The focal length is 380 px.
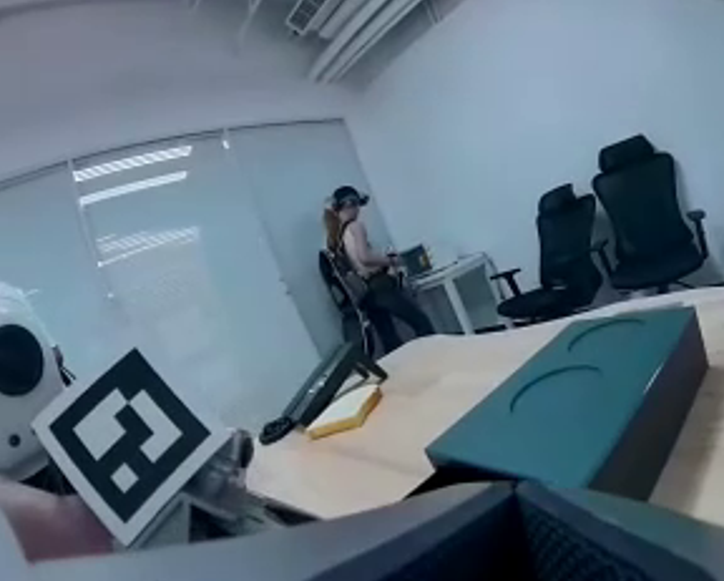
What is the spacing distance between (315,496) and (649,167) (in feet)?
7.547

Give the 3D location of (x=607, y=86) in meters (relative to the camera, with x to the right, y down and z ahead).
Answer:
(1.388, -1.303, 1.819)

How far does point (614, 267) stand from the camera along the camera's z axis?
1924 millimetres

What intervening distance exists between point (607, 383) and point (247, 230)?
299.4cm

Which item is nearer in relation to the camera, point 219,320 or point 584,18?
point 584,18

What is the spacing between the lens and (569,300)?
1.997 meters

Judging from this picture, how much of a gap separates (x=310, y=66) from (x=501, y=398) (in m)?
3.832

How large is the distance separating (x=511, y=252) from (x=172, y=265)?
7.905ft

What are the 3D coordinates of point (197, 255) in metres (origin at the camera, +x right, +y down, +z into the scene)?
(-1.157, -0.240, 2.787)

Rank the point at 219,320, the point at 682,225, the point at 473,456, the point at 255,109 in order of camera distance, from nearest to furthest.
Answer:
the point at 473,456 → the point at 682,225 → the point at 219,320 → the point at 255,109

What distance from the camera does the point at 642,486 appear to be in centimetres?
17.9

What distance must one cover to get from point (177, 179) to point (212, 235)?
470 mm

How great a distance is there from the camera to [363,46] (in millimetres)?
2975

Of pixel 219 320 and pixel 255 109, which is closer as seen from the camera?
pixel 219 320

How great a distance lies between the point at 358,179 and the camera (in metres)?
3.564

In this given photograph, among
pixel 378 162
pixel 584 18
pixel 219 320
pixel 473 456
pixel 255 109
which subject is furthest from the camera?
pixel 378 162

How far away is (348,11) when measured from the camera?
8.670 ft

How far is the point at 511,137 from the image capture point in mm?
2439

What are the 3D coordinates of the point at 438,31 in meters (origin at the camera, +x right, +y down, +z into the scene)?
(0.458, -2.056, 2.683)

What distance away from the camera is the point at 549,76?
2.096 meters

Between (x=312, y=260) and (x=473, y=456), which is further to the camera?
(x=312, y=260)

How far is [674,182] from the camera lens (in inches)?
63.54

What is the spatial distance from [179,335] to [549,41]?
3095 millimetres
